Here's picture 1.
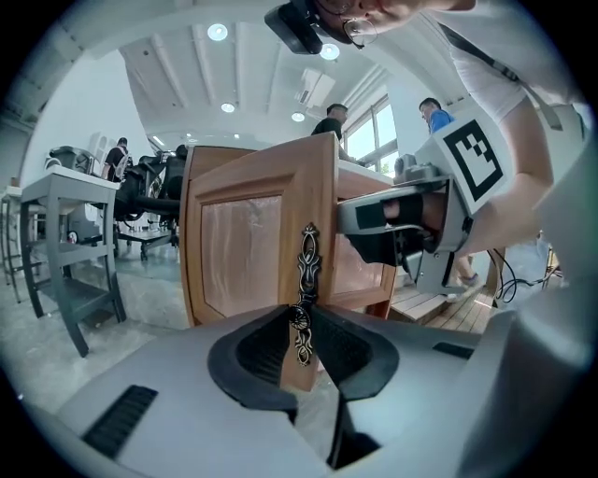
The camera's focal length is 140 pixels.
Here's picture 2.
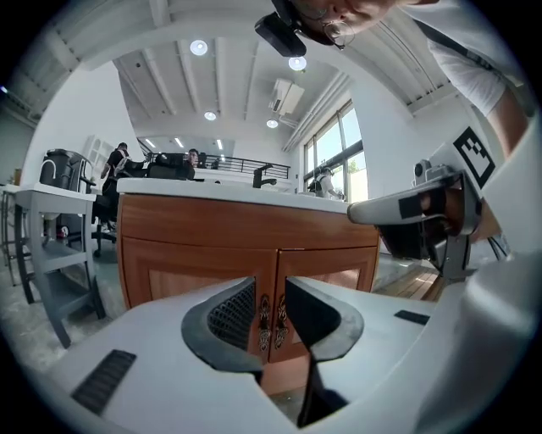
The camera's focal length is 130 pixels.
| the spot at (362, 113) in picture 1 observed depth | 4.07 meters |
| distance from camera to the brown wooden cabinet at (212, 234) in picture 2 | 0.19 meters |
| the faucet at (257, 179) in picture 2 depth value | 0.59 meters |
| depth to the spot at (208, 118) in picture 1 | 5.20 meters |
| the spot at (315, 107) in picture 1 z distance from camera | 4.88 meters |
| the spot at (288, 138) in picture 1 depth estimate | 6.55 meters |
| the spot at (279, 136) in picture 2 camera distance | 7.14 meters |
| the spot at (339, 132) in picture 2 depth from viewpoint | 4.00 meters |
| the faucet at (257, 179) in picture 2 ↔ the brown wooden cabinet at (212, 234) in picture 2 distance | 0.44 meters |
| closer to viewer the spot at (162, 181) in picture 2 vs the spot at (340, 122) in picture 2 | the spot at (162, 181) in picture 2 |
